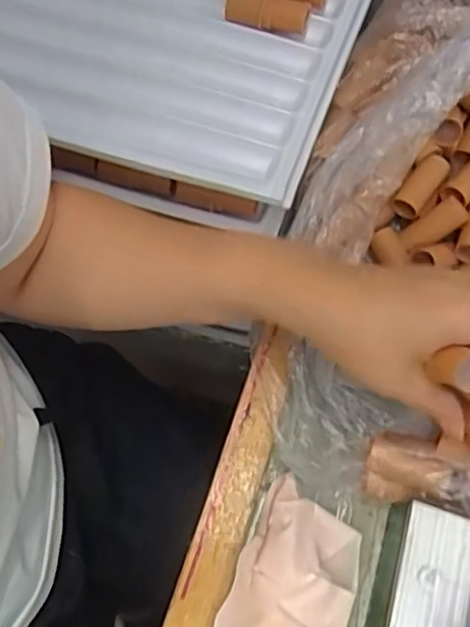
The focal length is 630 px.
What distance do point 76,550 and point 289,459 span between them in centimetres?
17.1

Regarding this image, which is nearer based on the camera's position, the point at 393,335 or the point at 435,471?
the point at 393,335

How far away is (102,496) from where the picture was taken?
0.45 meters

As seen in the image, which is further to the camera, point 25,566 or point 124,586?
point 124,586

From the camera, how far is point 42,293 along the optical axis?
1.265 feet

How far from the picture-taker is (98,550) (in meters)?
0.44

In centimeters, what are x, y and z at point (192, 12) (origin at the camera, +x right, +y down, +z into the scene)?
(-3.1, -21.7, 44.1)

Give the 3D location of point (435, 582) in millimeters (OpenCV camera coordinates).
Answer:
(103, 138, 337)

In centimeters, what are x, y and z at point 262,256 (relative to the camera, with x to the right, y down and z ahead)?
(1.5, -3.2, 34.9)

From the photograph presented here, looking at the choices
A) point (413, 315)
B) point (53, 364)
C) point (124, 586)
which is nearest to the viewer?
point (413, 315)

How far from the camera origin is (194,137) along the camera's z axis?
15.87 inches

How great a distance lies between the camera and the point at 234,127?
1.334 ft

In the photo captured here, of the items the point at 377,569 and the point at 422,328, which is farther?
the point at 377,569

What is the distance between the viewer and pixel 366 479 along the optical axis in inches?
15.02

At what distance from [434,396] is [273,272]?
108mm

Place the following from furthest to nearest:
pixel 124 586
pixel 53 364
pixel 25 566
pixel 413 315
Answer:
1. pixel 53 364
2. pixel 124 586
3. pixel 25 566
4. pixel 413 315

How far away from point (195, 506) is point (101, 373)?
0.425 feet

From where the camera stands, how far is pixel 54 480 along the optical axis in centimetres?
43.2

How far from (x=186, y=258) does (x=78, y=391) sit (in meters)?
0.18

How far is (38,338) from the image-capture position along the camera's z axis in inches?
20.40

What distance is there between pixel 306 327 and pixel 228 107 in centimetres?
16.8

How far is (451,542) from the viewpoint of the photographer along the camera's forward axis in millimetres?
345

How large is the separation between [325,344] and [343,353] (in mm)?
10
